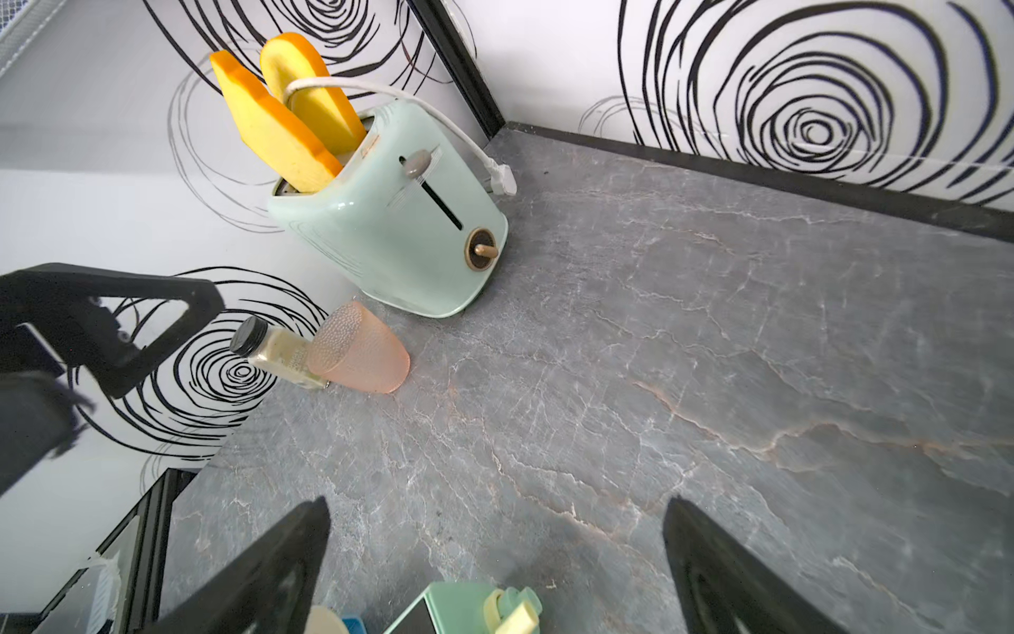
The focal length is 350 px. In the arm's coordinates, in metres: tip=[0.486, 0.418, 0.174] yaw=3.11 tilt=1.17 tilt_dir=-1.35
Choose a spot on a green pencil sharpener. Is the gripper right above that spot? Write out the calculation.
Green pencil sharpener: at (452, 608)
Where the gripper would land: (636, 562)
Gap right in the picture ≈ -0.080 m
Gap up in the picture ≈ -0.021 m
Picture right, in the arm's axes = (cos(yaw), sin(yaw)) = (cos(3.11), sin(3.11)) = (-1.000, 0.032)
Picture up, in the arm's axes = (-sin(yaw), cos(yaw)) = (-0.032, -1.000)
Move = gap right × picture right + gap up × picture up = -0.080 × (-1.000, 0.032) + (-0.021) × (-0.032, -1.000) = (0.081, 0.018) m
Goal = tip + move = (0.486, 0.418) + (0.081, 0.018) = (0.567, 0.436) m
Length of the move = √(0.081² + 0.018²) = 0.083 m
Lined up (within 0.02 m)? 0.083 ≥ 0.02, so no
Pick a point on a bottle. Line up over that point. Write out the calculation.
Bottle: at (272, 346)
Where the gripper would land: (636, 562)
Gap right in the picture ≈ -0.331 m
Gap up in the picture ≈ 0.189 m
Picture right, in the arm's axes = (cos(yaw), sin(yaw)) = (cos(3.11), sin(3.11)) = (-1.000, 0.032)
Picture up, in the arm's axes = (-sin(yaw), cos(yaw)) = (-0.032, -1.000)
Move = gap right × picture right + gap up × picture up = -0.331 × (-1.000, 0.032) + 0.189 × (-0.032, -1.000) = (0.325, -0.200) m
Goal = tip + move = (0.486, 0.418) + (0.325, -0.200) = (0.811, 0.218) m
Length of the move = √(0.325² + (-0.200)²) = 0.382 m
Lined up before the move (within 0.02 m)? 0.382 ≥ 0.02, so no
